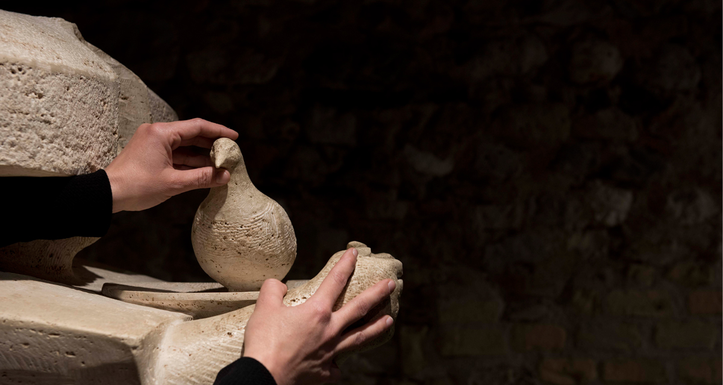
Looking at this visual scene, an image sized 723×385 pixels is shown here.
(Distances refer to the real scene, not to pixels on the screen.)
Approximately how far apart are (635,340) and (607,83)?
1.03 meters

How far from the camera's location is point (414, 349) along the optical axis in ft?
7.31

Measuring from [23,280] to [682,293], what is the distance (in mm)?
2274

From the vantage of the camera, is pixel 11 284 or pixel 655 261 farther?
pixel 655 261

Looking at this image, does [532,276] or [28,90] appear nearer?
[28,90]

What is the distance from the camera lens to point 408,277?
2.25m

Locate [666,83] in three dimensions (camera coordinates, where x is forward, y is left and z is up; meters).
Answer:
(2.20, -1.22, 0.43)

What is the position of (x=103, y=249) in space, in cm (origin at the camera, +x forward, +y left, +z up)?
(229, 108, -24)

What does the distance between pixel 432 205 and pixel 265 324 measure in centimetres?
154

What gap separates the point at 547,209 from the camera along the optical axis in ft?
7.30

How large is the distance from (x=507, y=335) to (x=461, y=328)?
0.62 feet

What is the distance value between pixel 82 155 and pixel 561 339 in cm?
193

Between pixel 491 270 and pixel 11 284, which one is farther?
pixel 491 270

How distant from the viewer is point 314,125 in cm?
226

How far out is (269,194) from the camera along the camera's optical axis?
2.25m

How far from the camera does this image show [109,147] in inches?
39.7

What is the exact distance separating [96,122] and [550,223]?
1781mm

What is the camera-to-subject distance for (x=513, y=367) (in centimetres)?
222

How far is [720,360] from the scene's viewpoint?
2.19 meters

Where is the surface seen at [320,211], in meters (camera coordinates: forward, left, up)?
(2.25, 0.17, -0.08)

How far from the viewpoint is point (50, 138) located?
86 centimetres
